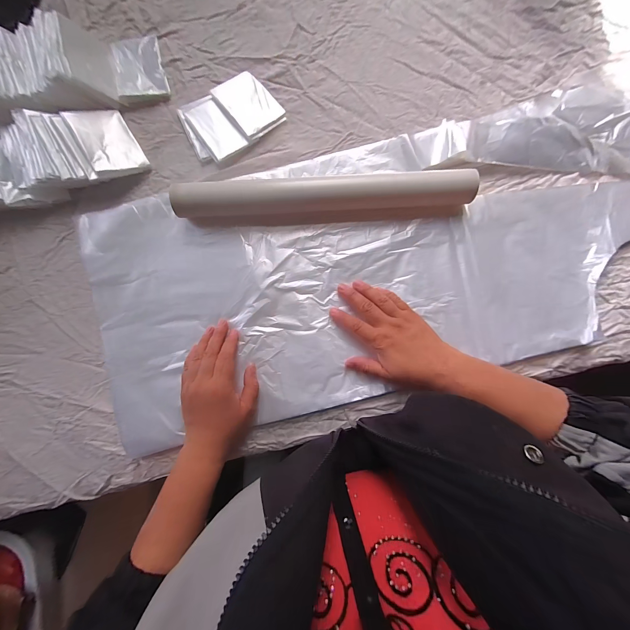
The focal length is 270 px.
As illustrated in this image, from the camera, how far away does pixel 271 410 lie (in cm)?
33.7

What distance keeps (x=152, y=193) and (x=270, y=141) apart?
0.176m

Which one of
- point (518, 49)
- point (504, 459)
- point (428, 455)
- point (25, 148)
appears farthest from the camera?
point (518, 49)

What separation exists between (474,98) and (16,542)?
3.005 ft

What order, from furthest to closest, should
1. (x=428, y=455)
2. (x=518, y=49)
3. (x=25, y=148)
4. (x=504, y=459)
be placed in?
(x=518, y=49), (x=25, y=148), (x=428, y=455), (x=504, y=459)

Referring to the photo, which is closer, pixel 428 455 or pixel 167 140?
pixel 428 455

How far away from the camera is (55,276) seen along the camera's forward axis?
365mm

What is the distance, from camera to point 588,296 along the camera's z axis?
0.335m

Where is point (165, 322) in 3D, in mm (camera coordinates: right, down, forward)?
(-192, 10, 352)

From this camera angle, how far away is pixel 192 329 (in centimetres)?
34.8

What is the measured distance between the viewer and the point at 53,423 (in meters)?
0.343

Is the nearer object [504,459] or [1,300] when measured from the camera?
[504,459]

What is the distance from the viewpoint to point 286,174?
36.2 cm

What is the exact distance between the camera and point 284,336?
346 millimetres

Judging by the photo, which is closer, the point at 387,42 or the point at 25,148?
the point at 25,148

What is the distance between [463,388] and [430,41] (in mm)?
464

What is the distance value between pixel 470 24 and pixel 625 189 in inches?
11.96

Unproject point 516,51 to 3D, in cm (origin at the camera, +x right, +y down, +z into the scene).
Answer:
(27.6, -36.0, 37.6)

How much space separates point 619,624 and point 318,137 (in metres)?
0.464

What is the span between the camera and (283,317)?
1.145ft

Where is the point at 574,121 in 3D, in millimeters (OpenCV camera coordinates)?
(325, -242, 344)

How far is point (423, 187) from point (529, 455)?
0.994 feet

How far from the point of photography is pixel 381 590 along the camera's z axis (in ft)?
0.597
